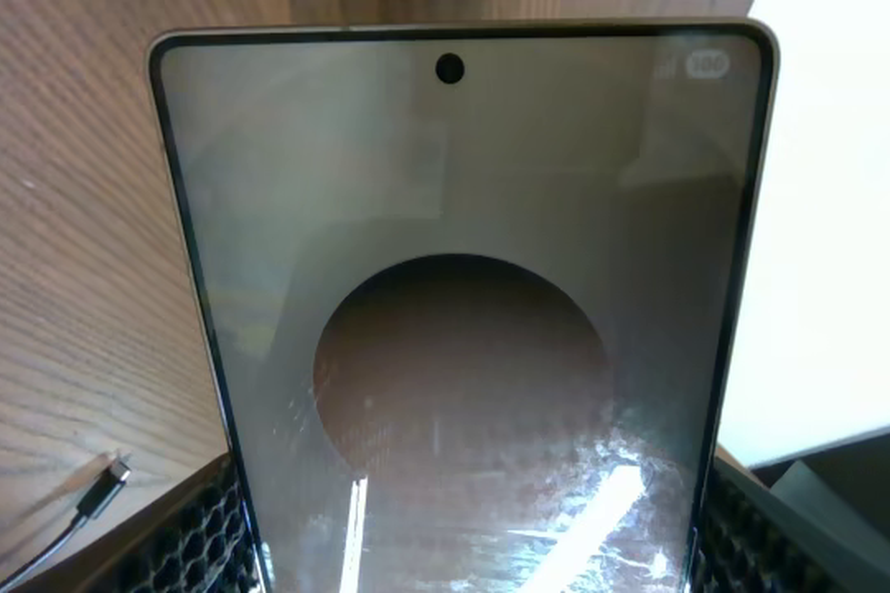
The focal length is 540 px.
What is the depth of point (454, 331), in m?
0.081
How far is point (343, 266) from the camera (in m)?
0.078
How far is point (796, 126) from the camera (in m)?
0.452
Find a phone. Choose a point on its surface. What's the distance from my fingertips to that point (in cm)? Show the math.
Where the fingertips would meet: at (479, 486), depth ≈ 9.5 cm
Phone: at (465, 191), depth ≈ 7.3 cm
Ahead = object depth − fingertip depth = 7.3 − 9.5 = -2.2 cm
Right of the fingertips ≈ -0.2 cm
Down from the fingertips ≈ -4.8 cm
Distance = √(ahead² + right² + down²) = √((-2.2)² + (-0.2)² + (-4.8)²) = 5.3 cm
